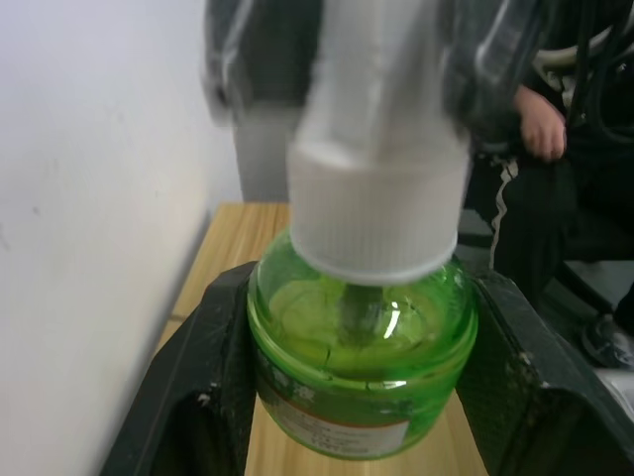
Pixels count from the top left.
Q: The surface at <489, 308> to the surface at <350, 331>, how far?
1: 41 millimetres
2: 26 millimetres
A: 2
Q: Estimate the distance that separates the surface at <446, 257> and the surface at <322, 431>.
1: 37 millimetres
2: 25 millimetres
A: 1
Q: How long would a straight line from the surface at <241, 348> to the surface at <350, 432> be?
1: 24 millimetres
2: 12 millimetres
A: 1
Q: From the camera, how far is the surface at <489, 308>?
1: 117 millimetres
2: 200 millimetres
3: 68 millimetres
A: 3
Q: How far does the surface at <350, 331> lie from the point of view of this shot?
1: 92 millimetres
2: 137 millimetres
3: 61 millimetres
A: 3
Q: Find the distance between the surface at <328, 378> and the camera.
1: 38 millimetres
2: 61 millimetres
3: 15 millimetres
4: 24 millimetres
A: 2
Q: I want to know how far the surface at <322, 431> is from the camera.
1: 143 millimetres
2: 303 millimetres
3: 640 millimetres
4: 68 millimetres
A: 4
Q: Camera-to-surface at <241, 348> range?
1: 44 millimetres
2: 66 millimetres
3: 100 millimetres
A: 2
